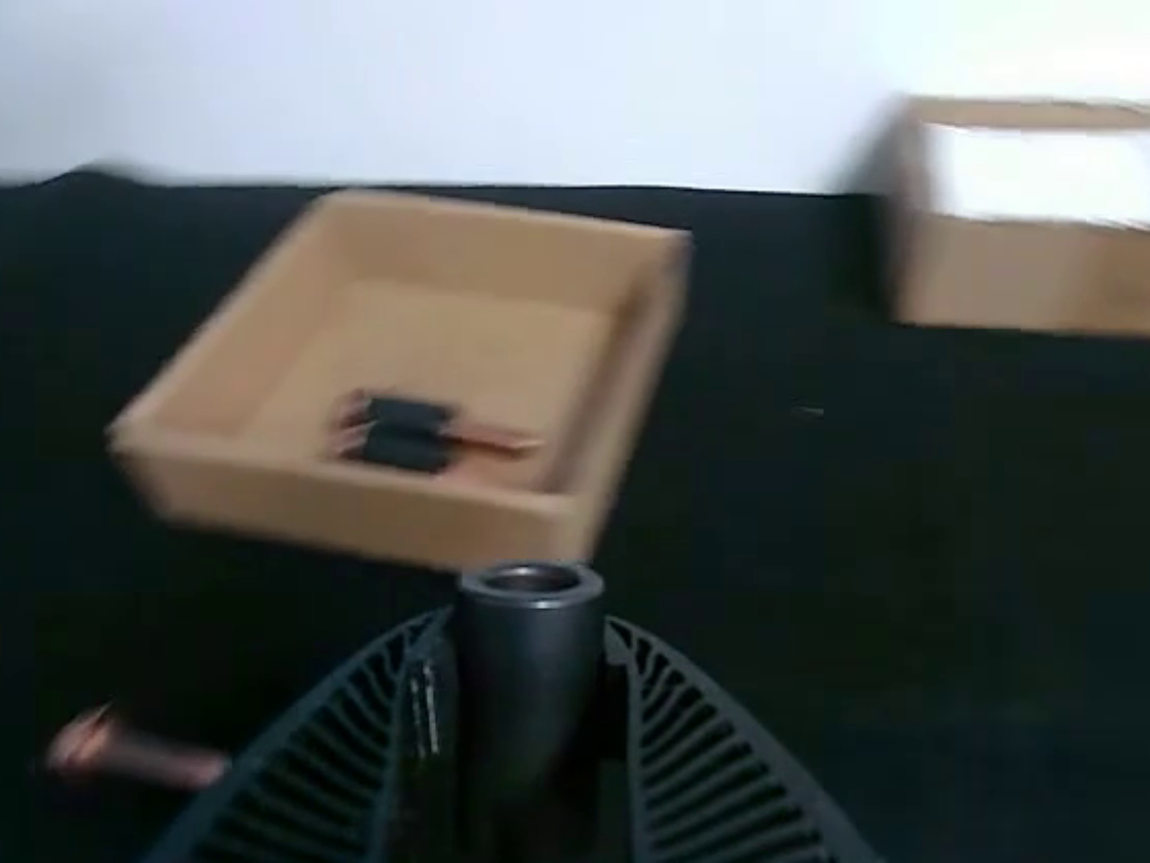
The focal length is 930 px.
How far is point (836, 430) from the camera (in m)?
0.356
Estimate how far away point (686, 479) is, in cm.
34.4
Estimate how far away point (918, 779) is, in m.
0.259
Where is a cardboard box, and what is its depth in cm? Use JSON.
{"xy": [530, 319], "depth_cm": 40.7}
